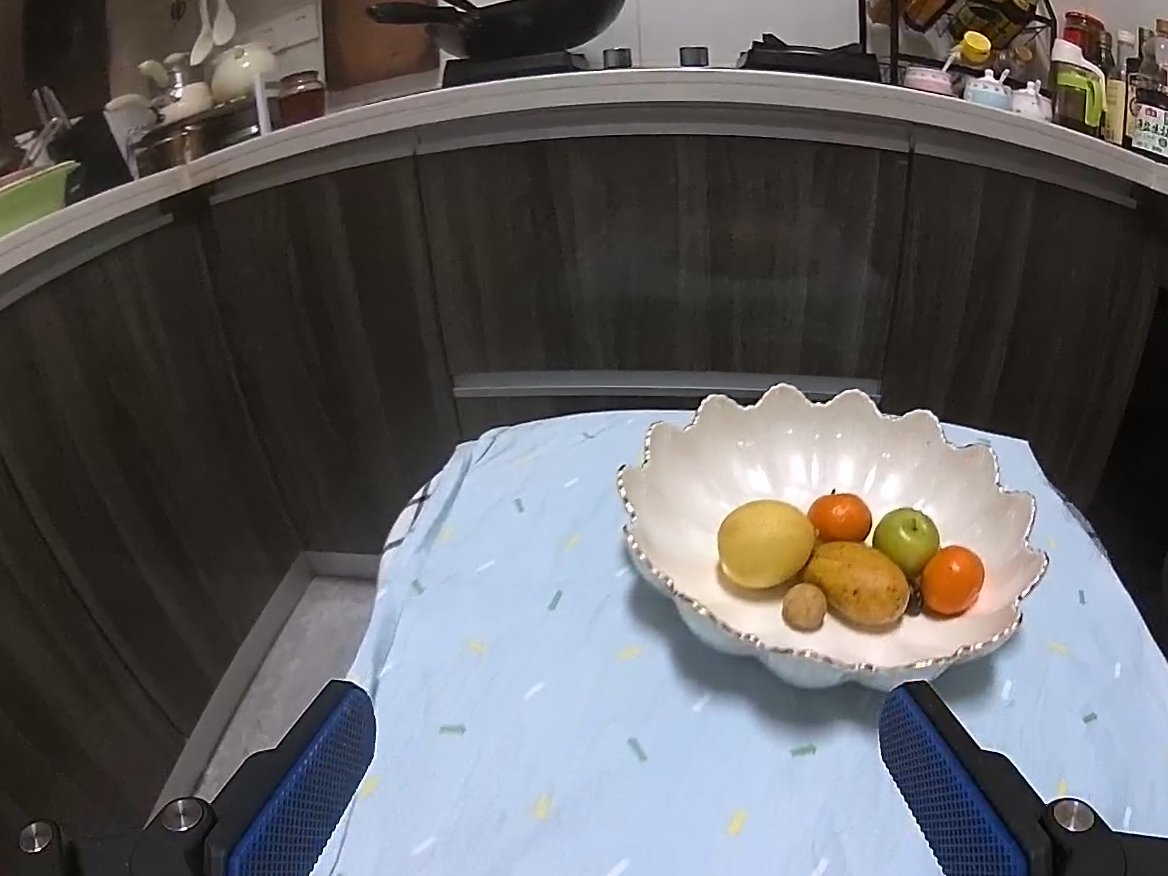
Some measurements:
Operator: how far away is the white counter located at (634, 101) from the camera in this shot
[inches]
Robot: 21.9
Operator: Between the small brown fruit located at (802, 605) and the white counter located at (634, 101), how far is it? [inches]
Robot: 21.5
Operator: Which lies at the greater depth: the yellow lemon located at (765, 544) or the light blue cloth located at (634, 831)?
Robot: yellow lemon
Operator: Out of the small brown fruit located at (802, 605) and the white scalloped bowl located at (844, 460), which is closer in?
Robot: small brown fruit
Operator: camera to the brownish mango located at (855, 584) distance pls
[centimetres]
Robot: 35.2
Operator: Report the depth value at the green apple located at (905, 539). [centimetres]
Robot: 37.0
